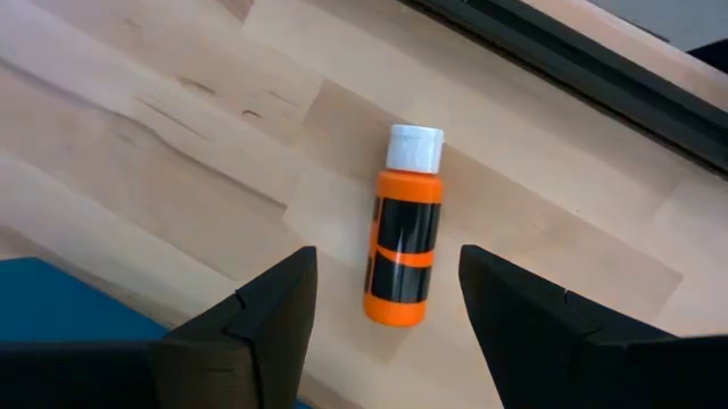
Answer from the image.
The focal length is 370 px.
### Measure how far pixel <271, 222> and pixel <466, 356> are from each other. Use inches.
~5.4 inches

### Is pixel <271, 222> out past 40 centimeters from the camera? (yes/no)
no

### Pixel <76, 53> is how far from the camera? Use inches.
Depth: 8.4 inches.

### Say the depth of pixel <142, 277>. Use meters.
0.228 meters or so.

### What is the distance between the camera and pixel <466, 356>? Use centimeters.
It's 21.4 centimeters away.

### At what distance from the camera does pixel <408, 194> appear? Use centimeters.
That's 17.3 centimeters.

